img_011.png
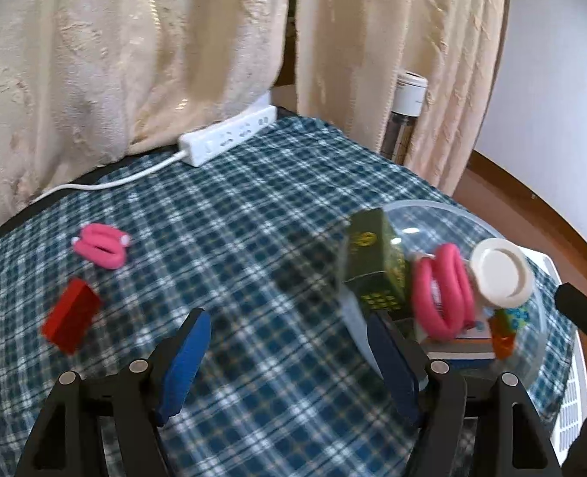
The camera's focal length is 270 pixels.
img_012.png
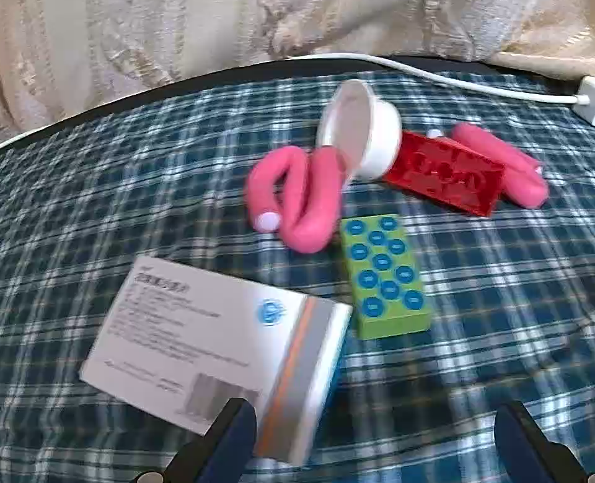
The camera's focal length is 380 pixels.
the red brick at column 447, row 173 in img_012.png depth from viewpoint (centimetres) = 19.6
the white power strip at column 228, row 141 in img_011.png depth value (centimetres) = 38.3
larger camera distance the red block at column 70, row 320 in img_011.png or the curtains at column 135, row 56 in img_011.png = curtains
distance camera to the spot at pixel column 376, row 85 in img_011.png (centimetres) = 45.7
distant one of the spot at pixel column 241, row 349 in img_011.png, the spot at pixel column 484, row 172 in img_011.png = spot at pixel column 484, row 172 in img_011.png
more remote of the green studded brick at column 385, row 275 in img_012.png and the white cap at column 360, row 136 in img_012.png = white cap
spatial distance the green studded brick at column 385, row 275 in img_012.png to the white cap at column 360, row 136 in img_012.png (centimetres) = 7.9
